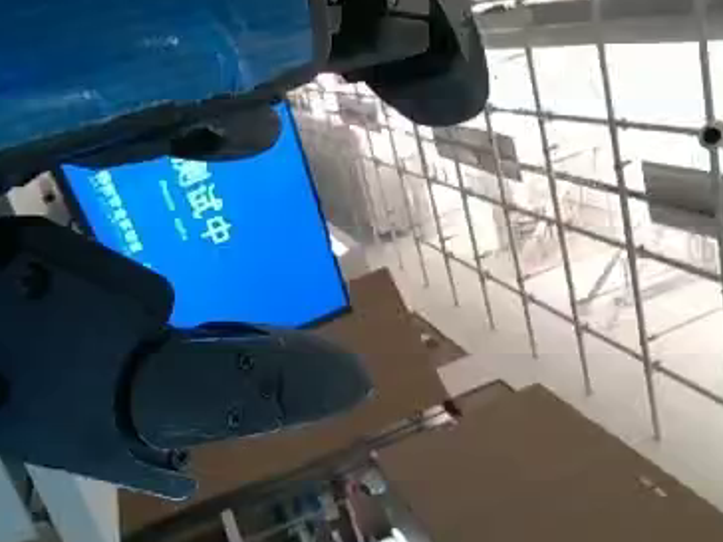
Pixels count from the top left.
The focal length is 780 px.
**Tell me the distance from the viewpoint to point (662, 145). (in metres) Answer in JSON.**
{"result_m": 3.494}

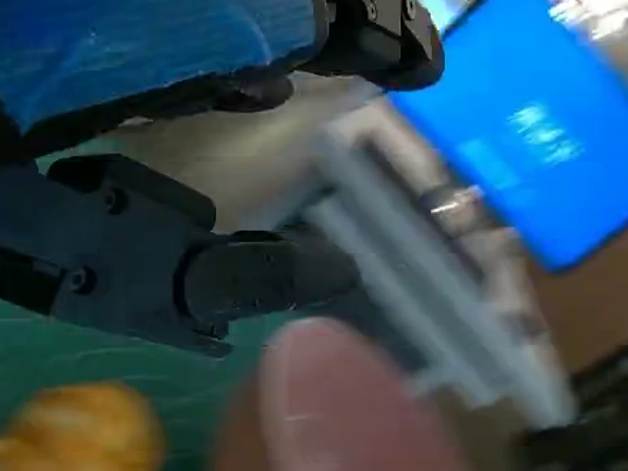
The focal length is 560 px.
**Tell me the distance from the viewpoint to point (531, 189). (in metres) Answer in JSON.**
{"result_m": 1.044}

